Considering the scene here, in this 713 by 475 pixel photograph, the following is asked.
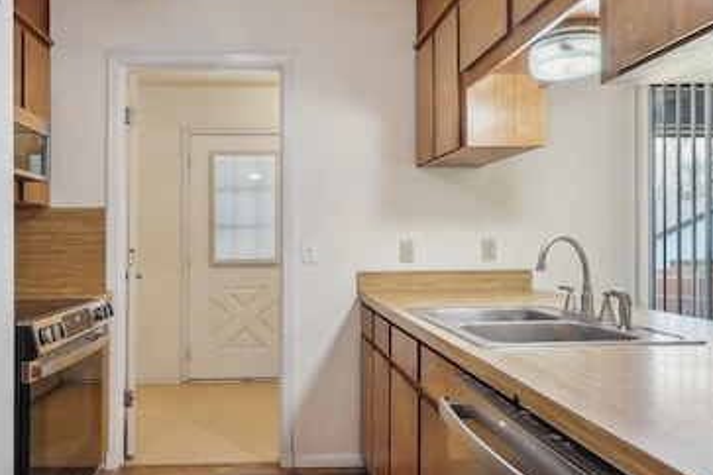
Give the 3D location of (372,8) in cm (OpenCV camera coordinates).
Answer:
(7, -114, 324)

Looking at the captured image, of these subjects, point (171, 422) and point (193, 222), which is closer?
point (171, 422)

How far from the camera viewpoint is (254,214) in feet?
16.7

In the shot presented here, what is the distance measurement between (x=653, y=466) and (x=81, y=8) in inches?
125

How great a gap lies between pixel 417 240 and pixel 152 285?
2614 mm

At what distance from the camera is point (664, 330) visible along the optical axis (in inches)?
69.2

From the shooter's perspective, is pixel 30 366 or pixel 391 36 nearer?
pixel 30 366

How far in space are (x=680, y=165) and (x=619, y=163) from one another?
0.86 feet

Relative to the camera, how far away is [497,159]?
2932mm

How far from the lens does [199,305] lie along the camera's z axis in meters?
4.98

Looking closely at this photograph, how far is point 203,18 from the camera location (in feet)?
10.2

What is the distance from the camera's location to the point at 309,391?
3.11m

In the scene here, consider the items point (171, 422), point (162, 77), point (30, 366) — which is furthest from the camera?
point (162, 77)

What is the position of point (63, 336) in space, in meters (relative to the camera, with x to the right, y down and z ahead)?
(-0.99, 0.34, 2.03)

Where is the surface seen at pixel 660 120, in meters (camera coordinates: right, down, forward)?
(1.46, -0.56, 3.23)

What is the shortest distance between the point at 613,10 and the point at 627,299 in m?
0.75

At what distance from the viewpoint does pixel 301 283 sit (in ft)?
10.2

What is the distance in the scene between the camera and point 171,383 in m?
4.84

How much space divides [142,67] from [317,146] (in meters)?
0.96

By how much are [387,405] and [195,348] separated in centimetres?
288

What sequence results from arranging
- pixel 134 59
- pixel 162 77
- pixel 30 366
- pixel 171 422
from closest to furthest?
pixel 30 366, pixel 134 59, pixel 171 422, pixel 162 77

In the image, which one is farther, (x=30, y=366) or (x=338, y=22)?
(x=338, y=22)

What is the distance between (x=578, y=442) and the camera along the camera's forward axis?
0.91m
